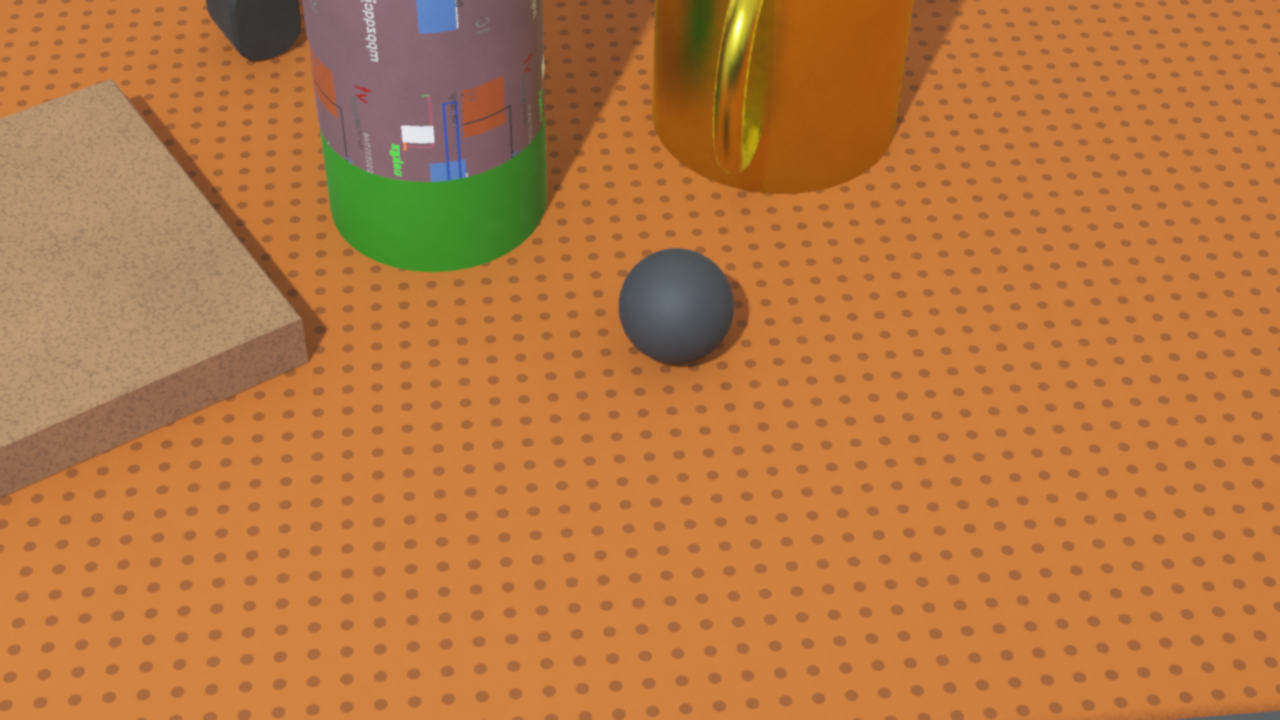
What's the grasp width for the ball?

roughly 0.036 m

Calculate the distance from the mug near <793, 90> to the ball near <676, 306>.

roughly 0.100 m

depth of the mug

roughly 0.636 m

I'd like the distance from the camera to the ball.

roughly 0.582 m

